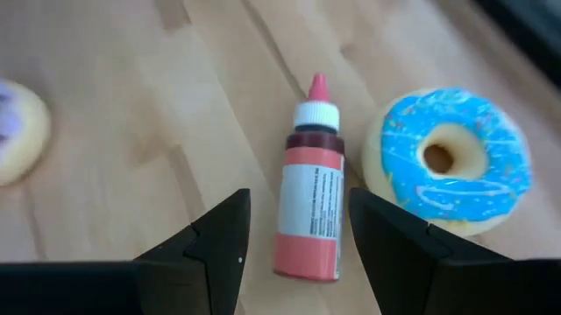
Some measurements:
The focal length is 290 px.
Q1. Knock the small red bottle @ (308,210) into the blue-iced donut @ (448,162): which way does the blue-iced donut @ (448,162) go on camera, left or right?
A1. right

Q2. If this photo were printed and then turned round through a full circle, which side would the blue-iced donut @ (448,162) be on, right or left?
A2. right

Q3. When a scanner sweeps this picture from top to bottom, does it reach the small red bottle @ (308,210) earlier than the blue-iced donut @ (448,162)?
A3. no

